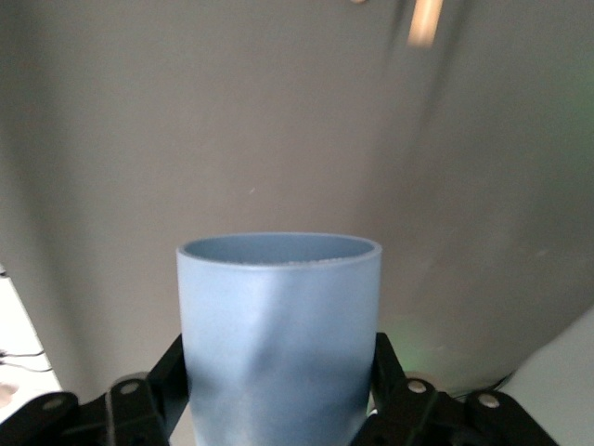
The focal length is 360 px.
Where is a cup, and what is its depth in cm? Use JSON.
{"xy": [279, 306], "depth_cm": 10.5}
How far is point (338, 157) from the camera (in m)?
0.551
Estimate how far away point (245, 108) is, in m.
0.511
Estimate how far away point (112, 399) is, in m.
0.106
